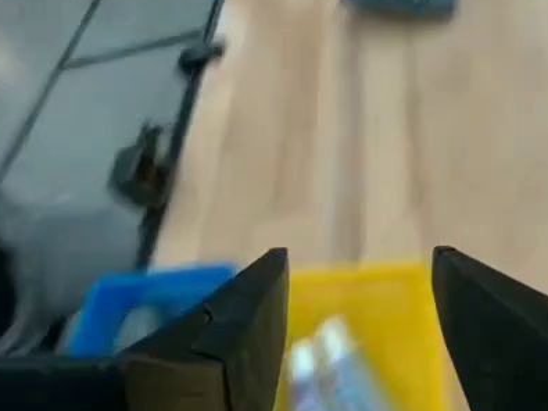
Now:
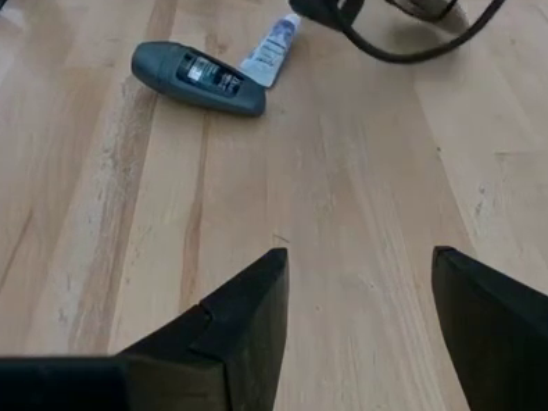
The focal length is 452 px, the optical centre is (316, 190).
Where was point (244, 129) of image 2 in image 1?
[439, 28]
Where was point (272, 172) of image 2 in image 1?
[471, 62]
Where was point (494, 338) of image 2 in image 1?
on the gripper
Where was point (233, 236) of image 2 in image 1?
[444, 116]
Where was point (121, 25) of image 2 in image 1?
out of view
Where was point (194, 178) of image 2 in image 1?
[405, 77]
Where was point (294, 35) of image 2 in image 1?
out of view
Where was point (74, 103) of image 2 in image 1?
[299, 36]
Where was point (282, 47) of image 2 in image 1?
out of view
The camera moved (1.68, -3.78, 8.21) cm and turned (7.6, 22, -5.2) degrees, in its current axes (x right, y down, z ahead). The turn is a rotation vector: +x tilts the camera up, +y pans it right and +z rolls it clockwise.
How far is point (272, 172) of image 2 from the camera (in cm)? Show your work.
Same point in image 1: (471, 62)
Lens distortion: small
Without the rotation = (471, 62) rotated by (-7.6, -22, 5.2) degrees = (298, 136)
Shift in y = 136 - 172 = -36 px
Pixels from centre = 136 - 190 = -54 px
Depth = (focal length × move down - pixels from centre × move ahead) / shift = (452 × (-3.78) - (-54) × 8.21) / (-36) = (-1708.56 - (-443.34)) / (-36) = -1265.22 / (-36) = 35.1 cm
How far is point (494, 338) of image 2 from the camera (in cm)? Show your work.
Same point in image 1: it moves with the camera, so can't triangulate
Depth by eye ≈ 7.6 cm
